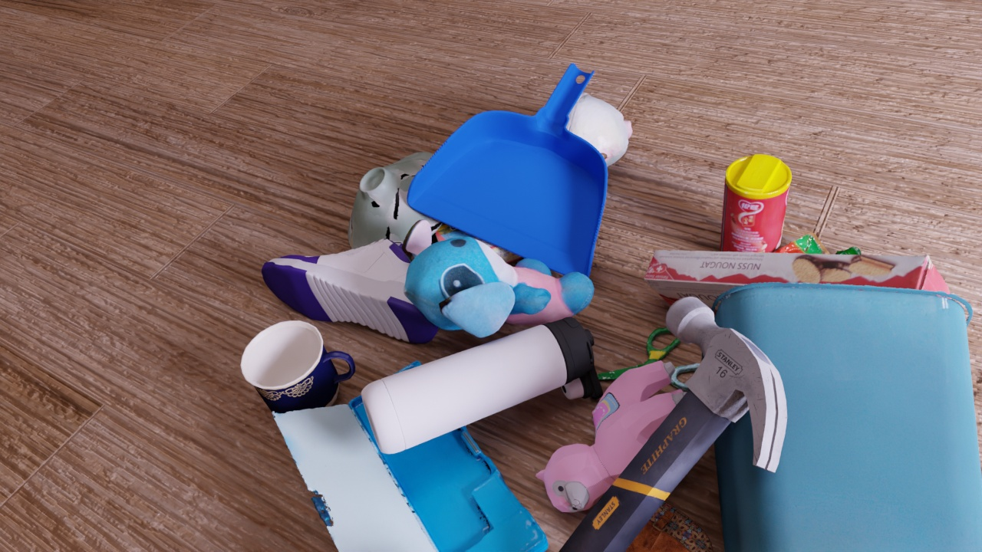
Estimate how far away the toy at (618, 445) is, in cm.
65.6
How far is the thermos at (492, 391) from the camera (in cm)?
68.3
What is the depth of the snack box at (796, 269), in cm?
67.3
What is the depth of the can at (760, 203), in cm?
79.2
